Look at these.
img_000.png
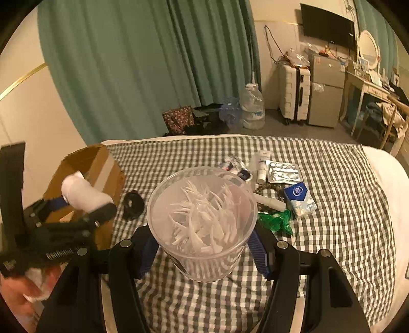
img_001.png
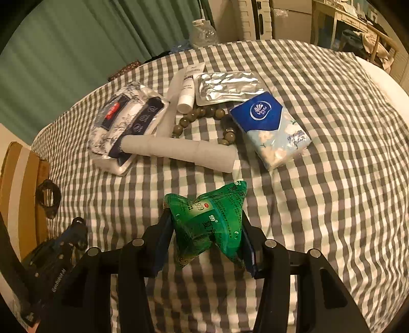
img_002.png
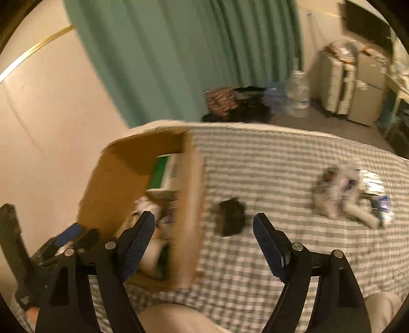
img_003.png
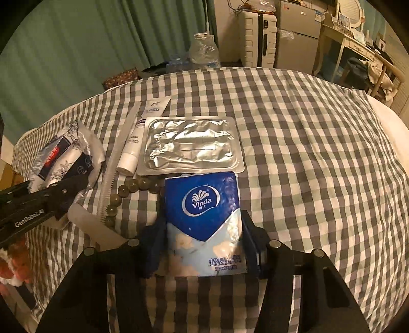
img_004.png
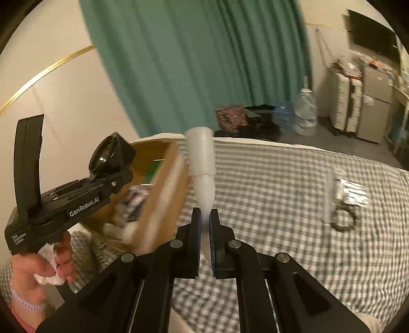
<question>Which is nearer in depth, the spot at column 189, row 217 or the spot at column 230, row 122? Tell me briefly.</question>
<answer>It looks like the spot at column 189, row 217 is nearer.</answer>
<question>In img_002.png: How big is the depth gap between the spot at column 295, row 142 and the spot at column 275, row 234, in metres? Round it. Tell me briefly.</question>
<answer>By about 0.27 m.</answer>
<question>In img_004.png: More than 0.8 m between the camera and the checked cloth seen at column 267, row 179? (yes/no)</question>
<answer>no</answer>
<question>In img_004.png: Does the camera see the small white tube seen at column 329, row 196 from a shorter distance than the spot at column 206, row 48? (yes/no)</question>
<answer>yes</answer>
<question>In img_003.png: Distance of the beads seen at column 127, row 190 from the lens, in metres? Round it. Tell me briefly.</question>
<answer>About 0.14 m from the camera.</answer>
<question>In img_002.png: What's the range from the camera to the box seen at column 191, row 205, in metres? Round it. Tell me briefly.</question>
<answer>About 0.25 m from the camera.</answer>
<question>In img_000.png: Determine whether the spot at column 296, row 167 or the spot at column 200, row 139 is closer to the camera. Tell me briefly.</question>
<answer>The spot at column 296, row 167 is the nearer one.</answer>
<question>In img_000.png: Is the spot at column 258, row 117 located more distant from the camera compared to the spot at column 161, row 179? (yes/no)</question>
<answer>yes</answer>
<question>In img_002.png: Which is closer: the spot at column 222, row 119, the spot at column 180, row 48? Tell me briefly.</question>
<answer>That's the spot at column 180, row 48.</answer>
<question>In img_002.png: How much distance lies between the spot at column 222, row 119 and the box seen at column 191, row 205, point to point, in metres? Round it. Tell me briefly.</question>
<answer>1.28 m</answer>
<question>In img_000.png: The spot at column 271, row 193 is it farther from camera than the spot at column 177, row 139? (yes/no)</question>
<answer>no</answer>
